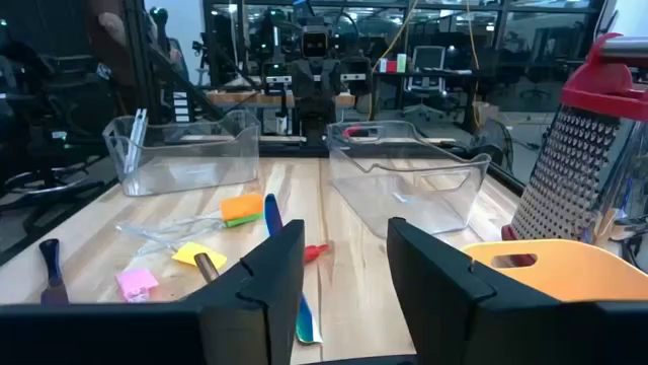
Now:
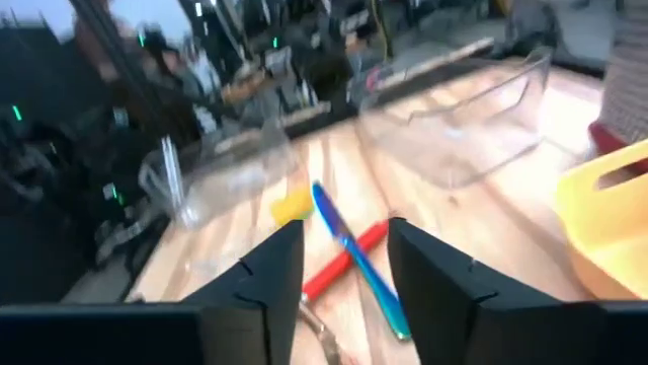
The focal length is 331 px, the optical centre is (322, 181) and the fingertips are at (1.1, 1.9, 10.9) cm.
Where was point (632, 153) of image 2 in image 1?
[521, 246]
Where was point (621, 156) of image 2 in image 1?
[514, 245]
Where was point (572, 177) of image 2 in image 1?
[479, 247]
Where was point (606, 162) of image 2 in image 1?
[504, 246]
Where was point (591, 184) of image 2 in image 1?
[490, 259]
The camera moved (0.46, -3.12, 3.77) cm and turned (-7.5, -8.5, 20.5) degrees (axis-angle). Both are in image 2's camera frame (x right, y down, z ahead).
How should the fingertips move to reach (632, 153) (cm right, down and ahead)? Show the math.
Match in image 1: (521, 246)
Lens distortion: small
With the camera's turn undone = (521, 246) rotated by (7.5, 8.5, -20.5) degrees = (597, 117)
Parallax in y = 117 - 153 = -36 px
Pixels from centre = 117 - 181 = -64 px
Depth = (focal length × move down - pixels from centre × move ahead) / parallax = (331 × (-3.12) - (-64) × 3.77) / (-36) = (-1032.72 - (-241.28)) / (-36) = -791.44 / (-36) = 22.0 cm
Right of the camera ≈ 20.9 cm
Down from the camera ≈ -1.9 cm
From the fingertips = (right, down, depth) - fingertips = (20.9, -1.9, 22.0) - (1.1, 1.9, 10.9) = (19.8, -3.8, 11.1) cm
If I closed now, would that point be between the fingertips? no
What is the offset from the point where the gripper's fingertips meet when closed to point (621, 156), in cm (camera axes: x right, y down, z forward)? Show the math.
Match in image 1: (514, 245)
Lens distortion: small
With the camera's turn undone = (514, 245) rotated by (7.5, 8.5, -20.5) degrees = (589, 119)
Parallax in y = 119 - 156 = -37 px
Pixels from centre = 119 - 181 = -62 px
Depth = (focal length × move down - pixels from centre × move ahead) / parallax = (331 × (-3.12) - (-62) × 3.77) / (-37) = (-1032.72 - (-233.74)) / (-37) = -798.98 / (-37) = 21.6 cm
Right of the camera ≈ 19.8 cm
Down from the camera ≈ -1.6 cm
From the fingertips = (right, down, depth) - fingertips = (19.8, -1.6, 21.6) - (1.1, 1.9, 10.9) = (18.7, -3.5, 10.7) cm
If I closed now, would that point be between the fingertips? no
